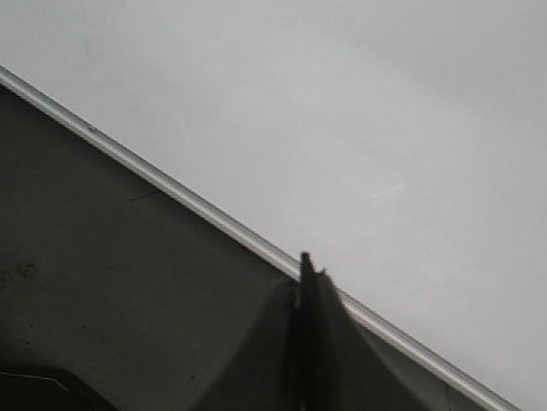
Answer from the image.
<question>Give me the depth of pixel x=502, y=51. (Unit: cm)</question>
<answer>34.2</answer>
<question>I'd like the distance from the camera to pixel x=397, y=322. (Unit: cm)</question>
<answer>47.1</answer>
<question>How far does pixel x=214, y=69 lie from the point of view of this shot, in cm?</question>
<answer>44.1</answer>
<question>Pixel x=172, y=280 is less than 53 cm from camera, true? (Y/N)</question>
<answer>N</answer>
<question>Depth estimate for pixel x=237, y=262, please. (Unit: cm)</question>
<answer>119.0</answer>
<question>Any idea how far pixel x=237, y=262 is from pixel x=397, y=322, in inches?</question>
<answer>29.1</answer>
